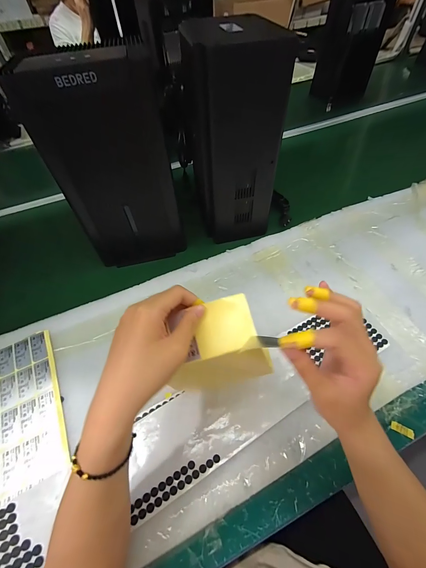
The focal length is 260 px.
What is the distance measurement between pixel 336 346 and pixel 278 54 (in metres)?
0.400

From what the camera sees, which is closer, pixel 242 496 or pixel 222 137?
pixel 242 496

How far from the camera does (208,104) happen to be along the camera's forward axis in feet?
1.283

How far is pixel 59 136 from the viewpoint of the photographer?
376 mm

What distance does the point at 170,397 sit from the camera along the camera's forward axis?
15.80 inches

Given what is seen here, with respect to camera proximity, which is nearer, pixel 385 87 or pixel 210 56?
pixel 210 56

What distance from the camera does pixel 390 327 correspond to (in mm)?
460

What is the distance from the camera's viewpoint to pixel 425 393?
401 mm

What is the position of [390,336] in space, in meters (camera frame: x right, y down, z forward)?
(0.310, 0.092, 0.450)

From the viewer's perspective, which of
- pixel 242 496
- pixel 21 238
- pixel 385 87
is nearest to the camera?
pixel 242 496

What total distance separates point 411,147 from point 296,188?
26.47 inches

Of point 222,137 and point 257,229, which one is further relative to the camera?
point 257,229

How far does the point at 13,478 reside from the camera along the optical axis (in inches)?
13.73

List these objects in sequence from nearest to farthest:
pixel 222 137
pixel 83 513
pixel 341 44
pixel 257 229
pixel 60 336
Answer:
pixel 83 513
pixel 222 137
pixel 60 336
pixel 257 229
pixel 341 44

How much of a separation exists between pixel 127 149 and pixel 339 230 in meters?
0.474

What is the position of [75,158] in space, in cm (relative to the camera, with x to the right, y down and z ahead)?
(-21.4, -19.5, 40.3)

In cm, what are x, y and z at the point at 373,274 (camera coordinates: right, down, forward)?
(32.6, -1.9, 52.4)

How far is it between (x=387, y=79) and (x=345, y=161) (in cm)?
45.8

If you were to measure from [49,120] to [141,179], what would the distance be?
145 millimetres

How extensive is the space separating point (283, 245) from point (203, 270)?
0.621 ft

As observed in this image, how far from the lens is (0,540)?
0.313 m

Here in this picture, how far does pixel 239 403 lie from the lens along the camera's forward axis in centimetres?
40.6

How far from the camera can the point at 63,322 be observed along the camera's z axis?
1.590ft
